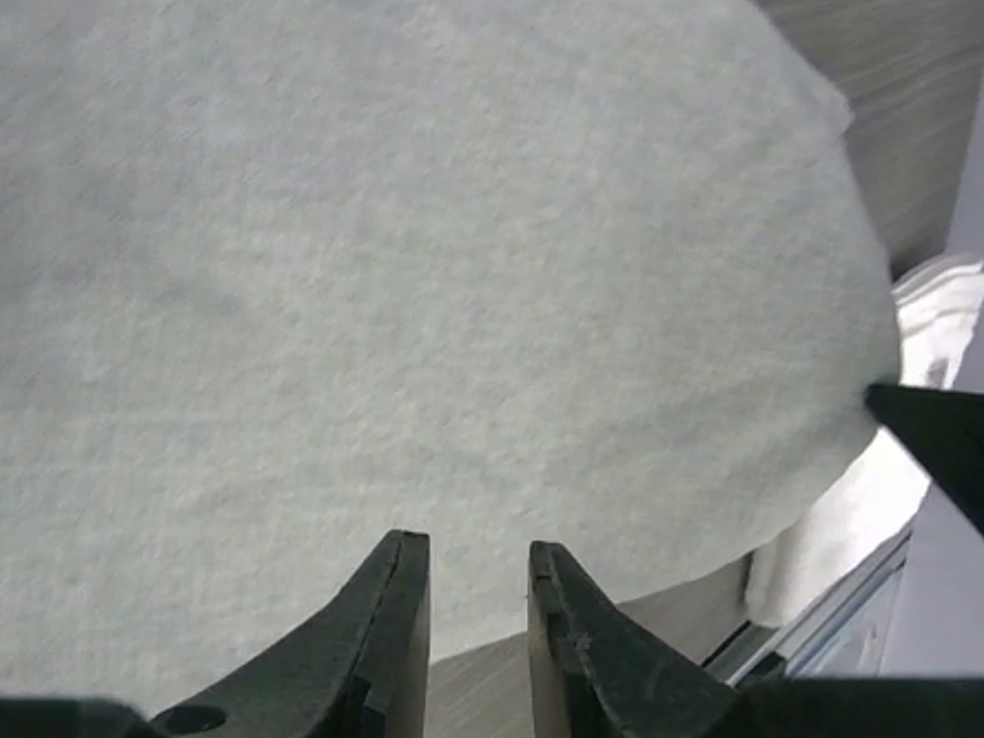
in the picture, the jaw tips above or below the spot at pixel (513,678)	above
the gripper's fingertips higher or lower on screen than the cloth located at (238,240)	lower
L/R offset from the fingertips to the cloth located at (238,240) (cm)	left 5.7
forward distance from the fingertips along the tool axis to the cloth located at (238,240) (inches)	3.5
